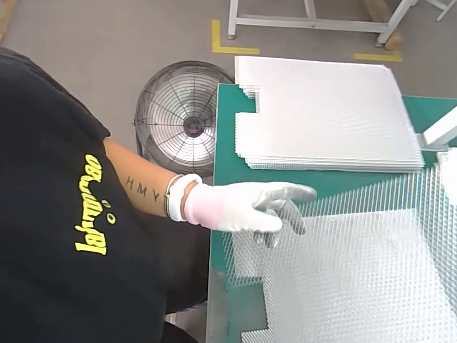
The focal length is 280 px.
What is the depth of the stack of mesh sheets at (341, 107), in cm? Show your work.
Edges: (234, 116), (410, 120)
Actual size ≈ 36.9 cm
Size in pixels = √((410 − 234)² + (120 − 116)²) = 176 px
Depth = focal length × actual size ÷ size in pixels = 280 × 36.9 ÷ 176 = 58.7 cm
